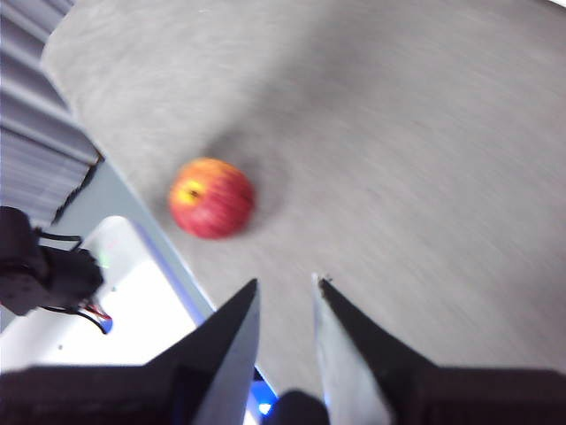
The lateral correction needed for the apple is to the left.
Only counting the approach direction, the apple is forward of the fingertip plane by 7.8 in.
